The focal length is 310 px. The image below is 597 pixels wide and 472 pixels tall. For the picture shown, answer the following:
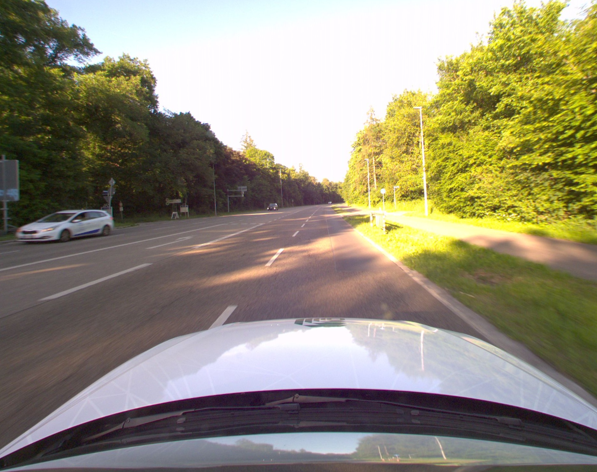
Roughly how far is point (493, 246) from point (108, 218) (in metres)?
18.8

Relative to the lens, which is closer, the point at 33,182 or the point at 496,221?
the point at 496,221

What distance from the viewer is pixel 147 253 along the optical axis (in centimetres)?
1068

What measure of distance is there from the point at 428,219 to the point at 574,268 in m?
15.6

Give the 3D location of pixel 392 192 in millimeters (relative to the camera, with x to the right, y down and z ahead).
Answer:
(13817, -6296, 43786)

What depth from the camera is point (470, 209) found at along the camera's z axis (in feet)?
54.1

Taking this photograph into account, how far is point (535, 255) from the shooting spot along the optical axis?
7.80 meters

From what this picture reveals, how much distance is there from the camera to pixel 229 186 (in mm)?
60825

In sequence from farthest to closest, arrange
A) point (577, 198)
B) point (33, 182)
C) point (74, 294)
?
point (33, 182)
point (577, 198)
point (74, 294)

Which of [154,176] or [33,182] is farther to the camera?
[154,176]

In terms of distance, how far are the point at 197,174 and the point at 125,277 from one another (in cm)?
3692

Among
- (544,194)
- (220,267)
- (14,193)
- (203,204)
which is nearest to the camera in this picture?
(220,267)

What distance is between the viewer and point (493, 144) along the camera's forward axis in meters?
15.9

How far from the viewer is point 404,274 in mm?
6766

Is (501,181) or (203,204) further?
(203,204)

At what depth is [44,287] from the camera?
647 cm

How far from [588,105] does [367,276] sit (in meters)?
9.88

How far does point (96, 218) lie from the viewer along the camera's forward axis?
17.5 m

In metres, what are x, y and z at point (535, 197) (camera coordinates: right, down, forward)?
(9.80, -1.58, 12.06)

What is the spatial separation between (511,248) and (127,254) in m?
12.1

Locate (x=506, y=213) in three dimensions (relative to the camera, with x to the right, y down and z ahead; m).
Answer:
(9.96, -1.06, 14.12)

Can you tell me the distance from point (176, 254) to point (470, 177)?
631 inches

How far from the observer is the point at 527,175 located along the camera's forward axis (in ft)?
38.2
